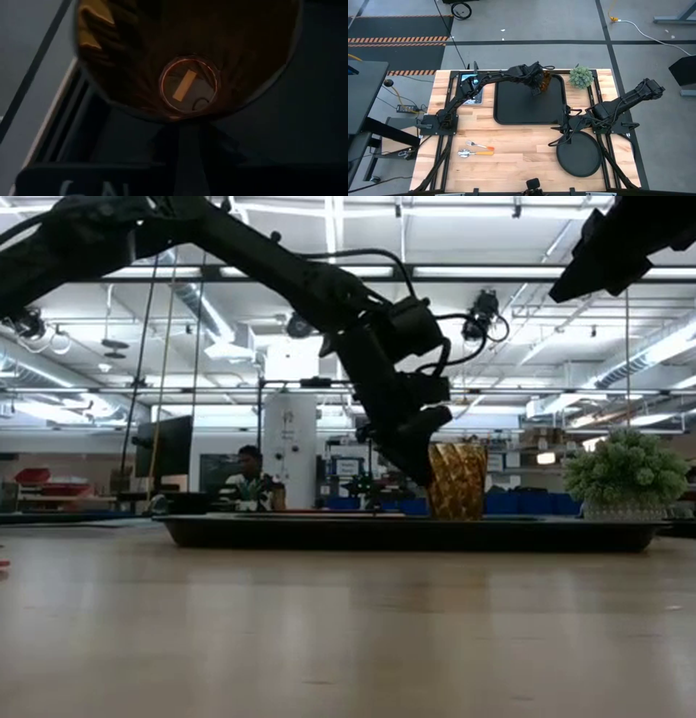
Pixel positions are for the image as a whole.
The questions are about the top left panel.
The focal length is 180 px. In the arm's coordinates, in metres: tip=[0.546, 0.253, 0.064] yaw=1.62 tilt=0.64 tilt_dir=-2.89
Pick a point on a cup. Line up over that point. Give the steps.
Cup: pixel (187, 84)
Spot straight below the gripper: (195, 136)
Error right in the picture ~ -0.005 m
Error up in the picture ~ 0.044 m
Picture right, in the arm's axes = (cos(yaw), sin(yaw)) = (cos(1.62), sin(1.62)) = (-0.049, 0.999)
Picture up, in the arm's axes = (-sin(yaw), cos(yaw)) = (-0.999, -0.049)
Move = error right * picture right + error up * picture up = -0.005 * (-0.049, 0.999) + 0.044 * (-0.999, -0.049) = (-0.044, -0.007) m
Target = tip + move = (0.546, 0.253) + (-0.044, -0.007) = (0.502, 0.246) m
Distance to move = sqrt((-0.044)**2 + (-0.007)**2) = 0.045 m
Lined up already (within 0.02 m)? 0.045 >= 0.02, so no
